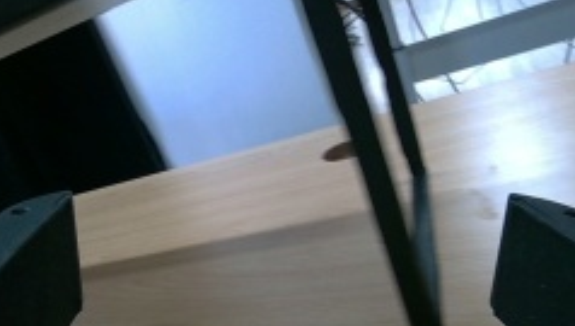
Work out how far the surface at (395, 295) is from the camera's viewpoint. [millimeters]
~293 millimeters
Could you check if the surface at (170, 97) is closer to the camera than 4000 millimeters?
Yep
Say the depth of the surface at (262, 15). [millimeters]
~1863 millimeters
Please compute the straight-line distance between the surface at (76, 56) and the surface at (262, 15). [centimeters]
~64.9 centimeters
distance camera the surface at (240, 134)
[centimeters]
~204.3 centimeters
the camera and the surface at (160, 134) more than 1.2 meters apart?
Yep
